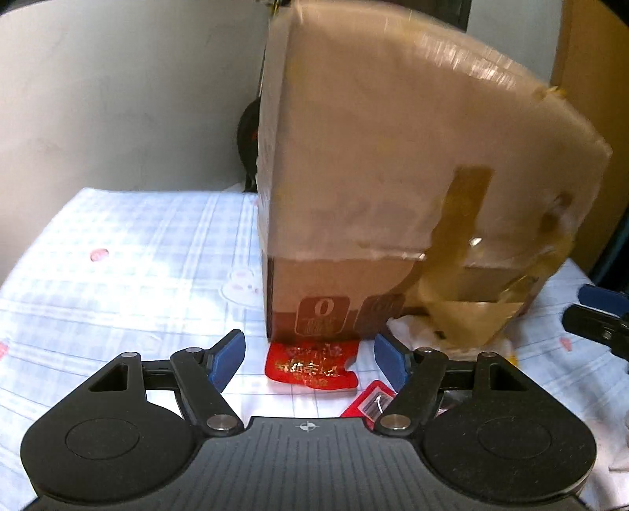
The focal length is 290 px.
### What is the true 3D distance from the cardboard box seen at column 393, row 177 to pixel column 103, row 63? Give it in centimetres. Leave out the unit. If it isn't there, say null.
103.2

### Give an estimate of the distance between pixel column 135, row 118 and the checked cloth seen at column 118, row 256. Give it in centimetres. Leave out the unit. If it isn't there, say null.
86.2

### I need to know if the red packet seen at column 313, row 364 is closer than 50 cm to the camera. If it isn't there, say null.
yep

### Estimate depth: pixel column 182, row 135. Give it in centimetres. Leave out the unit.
103.9

